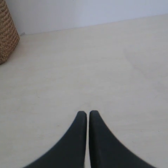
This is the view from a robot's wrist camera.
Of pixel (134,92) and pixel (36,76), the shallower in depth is pixel (134,92).
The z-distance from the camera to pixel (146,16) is 25.1 inches.
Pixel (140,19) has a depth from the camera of 24.9 inches.
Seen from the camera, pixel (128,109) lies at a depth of 12.3 inches.
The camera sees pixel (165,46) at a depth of 18.2 inches.
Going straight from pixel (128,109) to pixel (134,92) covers 1.9 inches.
